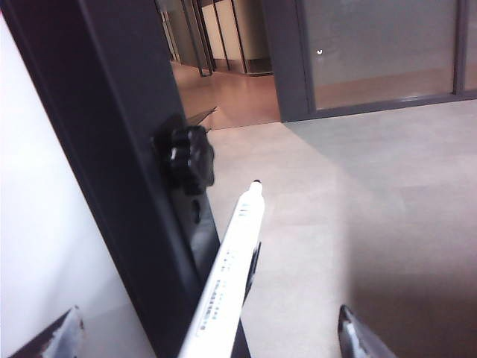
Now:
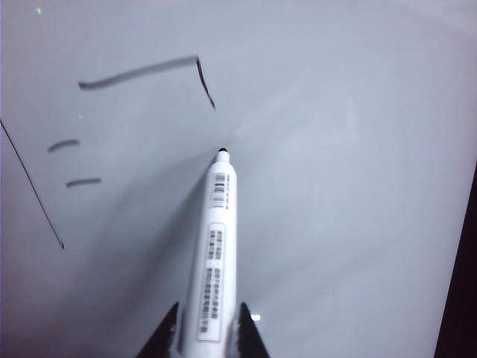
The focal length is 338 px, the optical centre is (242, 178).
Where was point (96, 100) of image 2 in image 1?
out of view
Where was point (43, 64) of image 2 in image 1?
out of view
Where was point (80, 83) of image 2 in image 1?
out of view
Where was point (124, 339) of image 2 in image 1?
out of view
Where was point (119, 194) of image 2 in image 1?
out of view
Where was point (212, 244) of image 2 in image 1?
moved
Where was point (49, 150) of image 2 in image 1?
out of view
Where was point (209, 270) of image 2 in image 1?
moved
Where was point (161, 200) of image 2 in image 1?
out of view
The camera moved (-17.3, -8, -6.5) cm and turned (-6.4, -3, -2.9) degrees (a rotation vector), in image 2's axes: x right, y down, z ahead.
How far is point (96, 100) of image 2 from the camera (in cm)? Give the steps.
Same point in image 1: out of view, so can't triangulate
Depth by eye ~ 18.8 cm
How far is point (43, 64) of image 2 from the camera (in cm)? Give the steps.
Same point in image 1: out of view, so can't triangulate
Depth by eye ~ 18.5 cm
